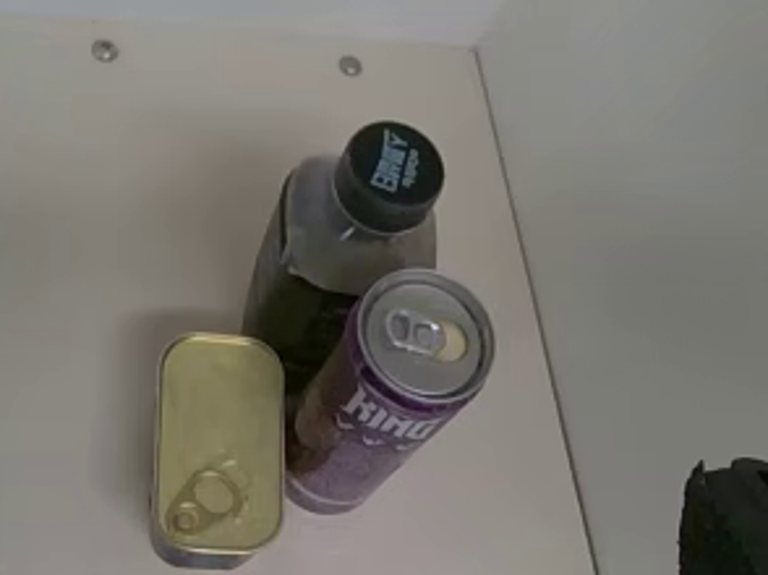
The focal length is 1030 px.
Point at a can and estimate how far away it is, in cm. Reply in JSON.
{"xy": [408, 364], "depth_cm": 37.5}
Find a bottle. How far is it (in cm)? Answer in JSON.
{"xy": [348, 226], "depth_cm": 40.2}
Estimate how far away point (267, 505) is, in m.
0.449
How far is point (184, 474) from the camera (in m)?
0.443
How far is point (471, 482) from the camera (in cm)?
53.8
